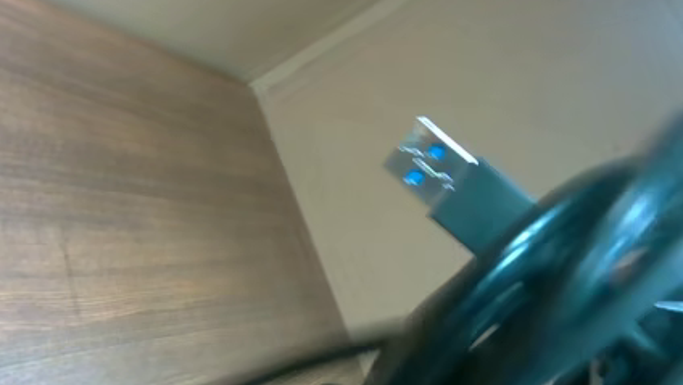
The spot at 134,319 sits 54.1 centimetres from the camera.
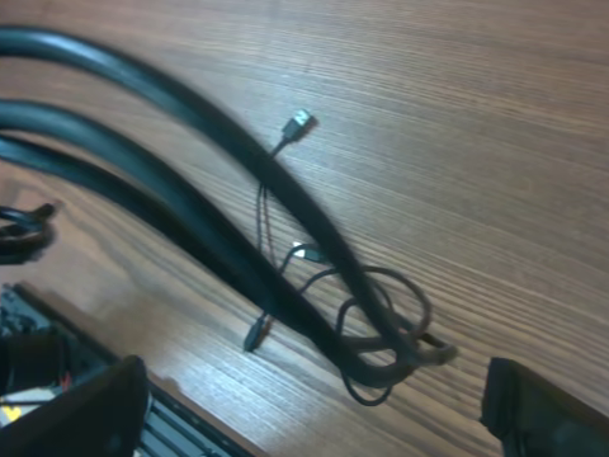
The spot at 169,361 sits 43.6 centimetres from the camera.
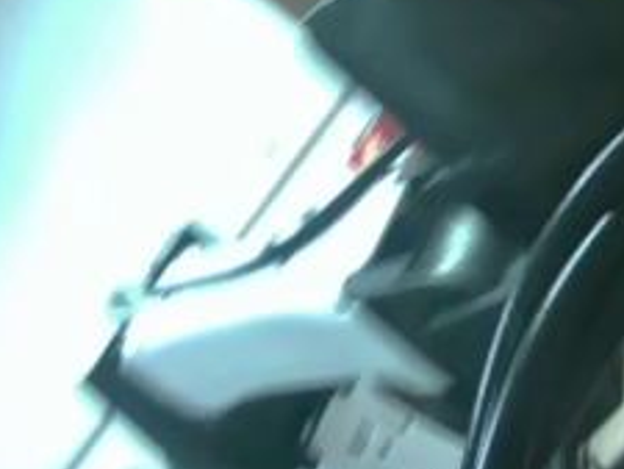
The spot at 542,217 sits 20.9 centimetres from the camera.
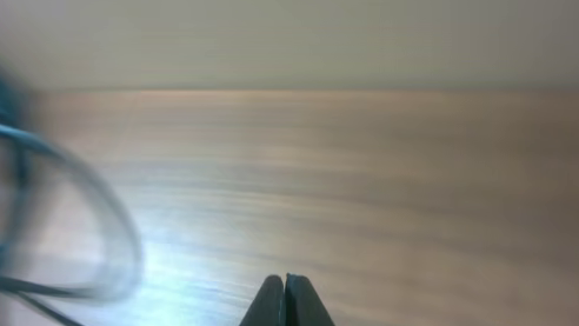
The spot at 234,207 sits 57.5 centimetres from the camera.
